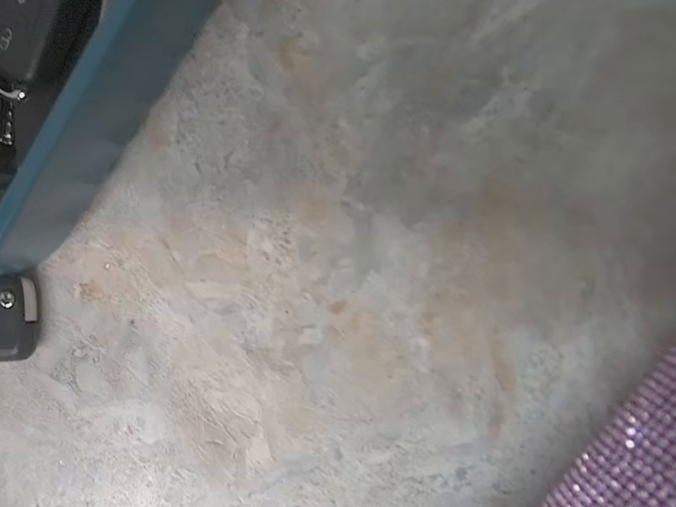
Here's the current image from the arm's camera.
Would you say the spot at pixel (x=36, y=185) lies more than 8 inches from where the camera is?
No
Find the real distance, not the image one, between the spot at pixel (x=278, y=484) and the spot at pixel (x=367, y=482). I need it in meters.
0.030
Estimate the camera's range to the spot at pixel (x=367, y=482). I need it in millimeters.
200
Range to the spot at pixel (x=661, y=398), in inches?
6.5
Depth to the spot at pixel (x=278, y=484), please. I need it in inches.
8.0
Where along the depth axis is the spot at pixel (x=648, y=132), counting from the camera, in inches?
7.6
